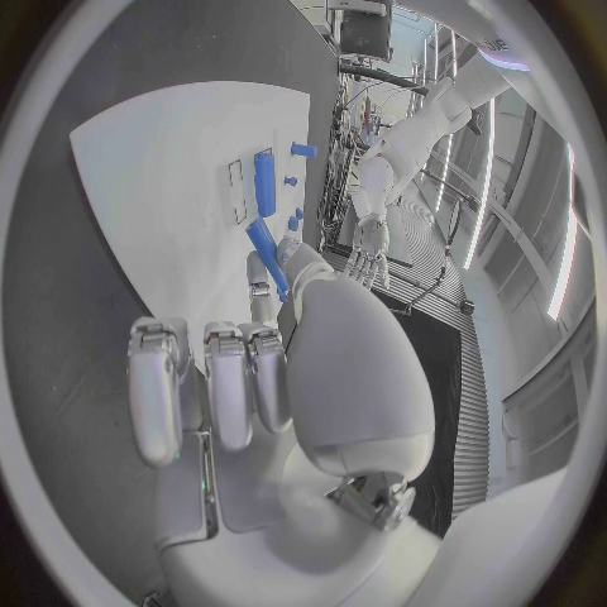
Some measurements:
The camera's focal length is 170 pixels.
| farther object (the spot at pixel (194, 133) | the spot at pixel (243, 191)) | The spot at pixel (243, 191) |
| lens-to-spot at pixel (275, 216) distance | 0.279m |
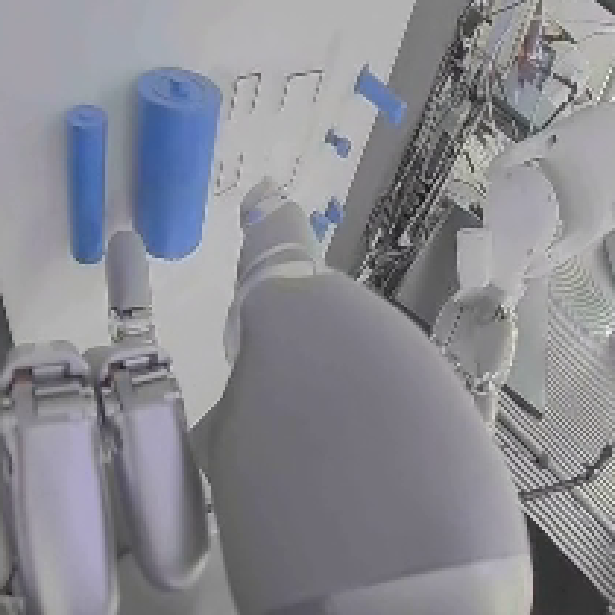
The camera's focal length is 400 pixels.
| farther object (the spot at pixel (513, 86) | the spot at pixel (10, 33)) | The spot at pixel (513, 86) |
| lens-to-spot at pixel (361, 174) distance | 0.486m |
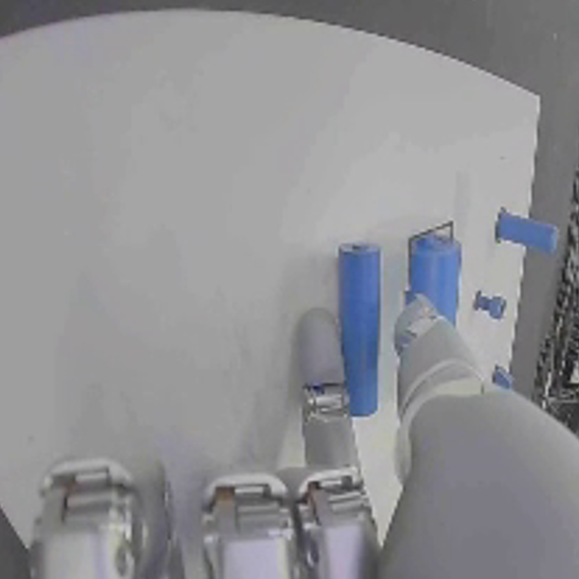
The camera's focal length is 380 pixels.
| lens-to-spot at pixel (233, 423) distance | 0.127m |
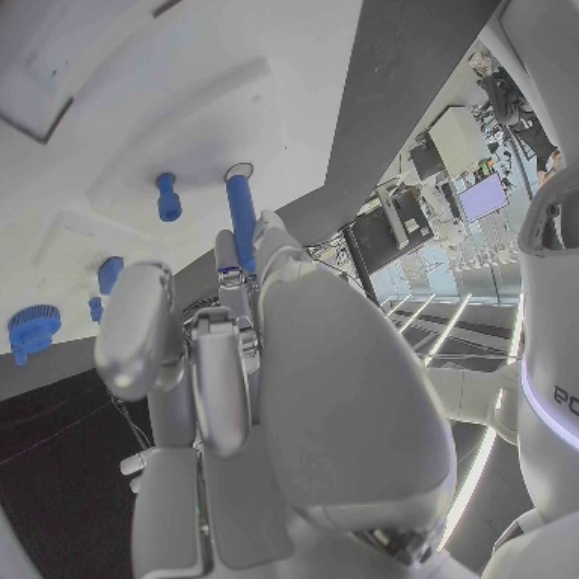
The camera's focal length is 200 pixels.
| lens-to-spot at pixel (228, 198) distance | 0.133m |
